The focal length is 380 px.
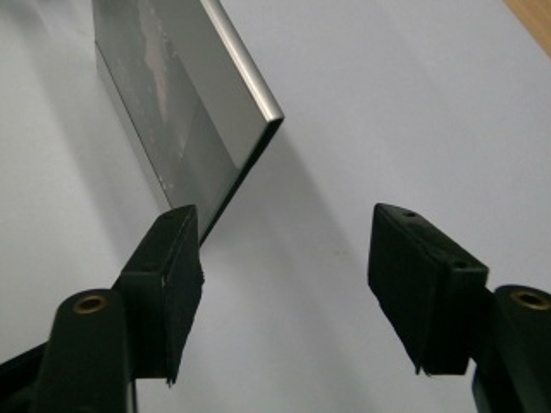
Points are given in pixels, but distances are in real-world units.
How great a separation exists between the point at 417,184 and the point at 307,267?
0.341 feet

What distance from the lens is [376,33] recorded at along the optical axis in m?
0.31

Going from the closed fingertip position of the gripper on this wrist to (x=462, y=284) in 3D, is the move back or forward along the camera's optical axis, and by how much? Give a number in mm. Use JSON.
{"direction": "back", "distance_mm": 42}

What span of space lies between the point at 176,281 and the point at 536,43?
0.39m

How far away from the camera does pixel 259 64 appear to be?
28.4cm

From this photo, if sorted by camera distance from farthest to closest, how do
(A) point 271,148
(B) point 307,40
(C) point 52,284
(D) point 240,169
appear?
(B) point 307,40 → (A) point 271,148 → (C) point 52,284 → (D) point 240,169

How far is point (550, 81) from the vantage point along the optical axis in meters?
0.33

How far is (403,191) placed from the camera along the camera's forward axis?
274 mm

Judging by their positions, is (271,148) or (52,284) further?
(271,148)

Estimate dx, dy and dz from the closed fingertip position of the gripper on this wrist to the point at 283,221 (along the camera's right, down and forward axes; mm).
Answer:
(3, 3, 140)

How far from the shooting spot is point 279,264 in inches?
9.60

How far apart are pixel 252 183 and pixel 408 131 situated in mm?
128

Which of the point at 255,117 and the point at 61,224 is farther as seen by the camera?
the point at 61,224

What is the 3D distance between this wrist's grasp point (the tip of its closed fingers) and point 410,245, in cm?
4.1

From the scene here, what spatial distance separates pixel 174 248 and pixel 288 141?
7.98 inches

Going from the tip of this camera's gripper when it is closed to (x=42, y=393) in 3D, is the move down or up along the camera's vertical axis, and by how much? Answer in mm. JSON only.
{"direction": "down", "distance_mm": 19}

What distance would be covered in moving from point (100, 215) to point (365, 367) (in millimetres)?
192

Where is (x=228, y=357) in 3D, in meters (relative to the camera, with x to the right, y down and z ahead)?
(-0.029, 0.090, 0.223)

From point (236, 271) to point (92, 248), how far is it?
3.60 inches

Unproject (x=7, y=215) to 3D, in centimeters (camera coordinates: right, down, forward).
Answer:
(-16.8, 0.6, 22.3)

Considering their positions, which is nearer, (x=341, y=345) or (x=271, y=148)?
(x=341, y=345)

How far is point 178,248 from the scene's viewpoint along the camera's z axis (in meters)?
0.08

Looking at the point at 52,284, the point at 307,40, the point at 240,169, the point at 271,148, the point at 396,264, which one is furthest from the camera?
the point at 307,40

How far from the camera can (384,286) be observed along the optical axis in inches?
3.63

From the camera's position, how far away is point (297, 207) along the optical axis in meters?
0.26

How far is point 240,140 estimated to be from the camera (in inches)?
4.66

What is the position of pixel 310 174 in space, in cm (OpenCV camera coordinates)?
(2.4, -2.2, 26.5)
